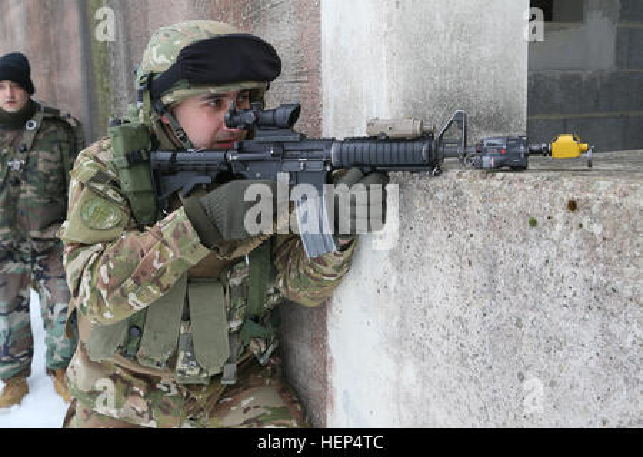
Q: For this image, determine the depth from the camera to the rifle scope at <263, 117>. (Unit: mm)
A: about 1750 mm
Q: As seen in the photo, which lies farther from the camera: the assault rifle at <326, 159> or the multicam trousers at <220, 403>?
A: the multicam trousers
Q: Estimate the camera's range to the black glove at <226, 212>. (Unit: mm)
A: about 1709 mm
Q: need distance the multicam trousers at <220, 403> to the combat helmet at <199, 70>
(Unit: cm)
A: about 77.4 cm
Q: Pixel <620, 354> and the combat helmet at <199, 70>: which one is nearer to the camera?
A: pixel <620, 354>
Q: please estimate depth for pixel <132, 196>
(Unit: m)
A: about 1.879 m
